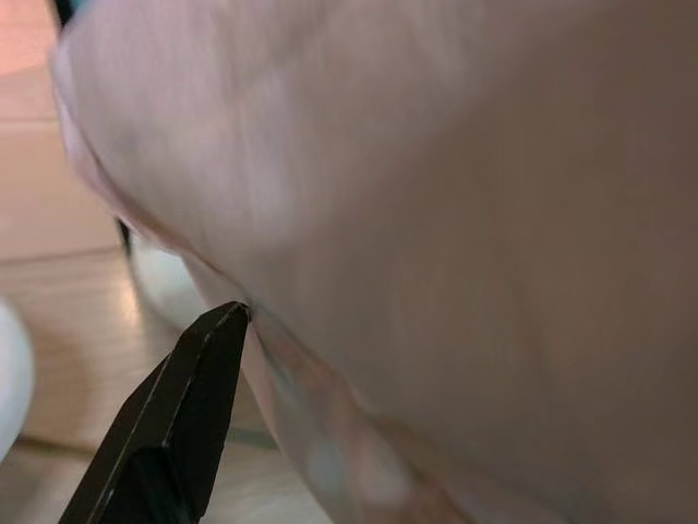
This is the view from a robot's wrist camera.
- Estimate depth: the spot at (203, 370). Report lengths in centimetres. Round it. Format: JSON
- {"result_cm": 8}
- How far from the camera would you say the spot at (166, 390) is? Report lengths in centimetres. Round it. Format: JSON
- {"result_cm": 8}
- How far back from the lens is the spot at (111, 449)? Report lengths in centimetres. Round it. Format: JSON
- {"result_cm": 7}
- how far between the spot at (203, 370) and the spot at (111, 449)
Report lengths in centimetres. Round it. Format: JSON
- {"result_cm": 2}
